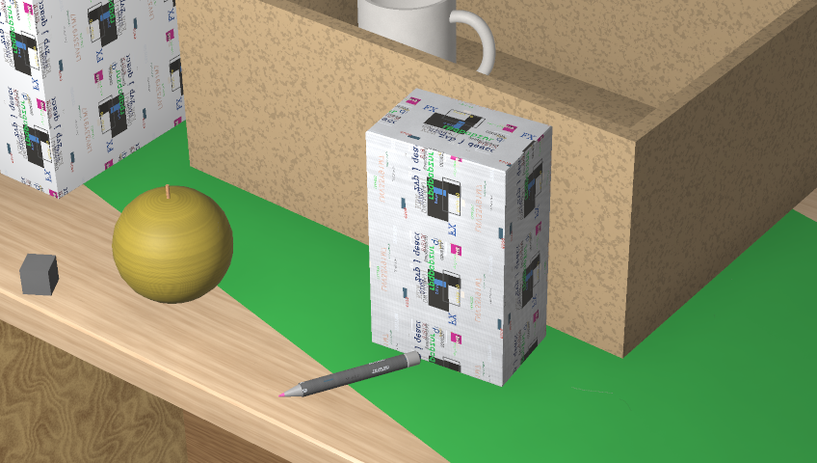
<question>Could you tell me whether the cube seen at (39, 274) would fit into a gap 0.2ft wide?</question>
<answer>yes</answer>
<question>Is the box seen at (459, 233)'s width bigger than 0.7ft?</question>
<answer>no</answer>
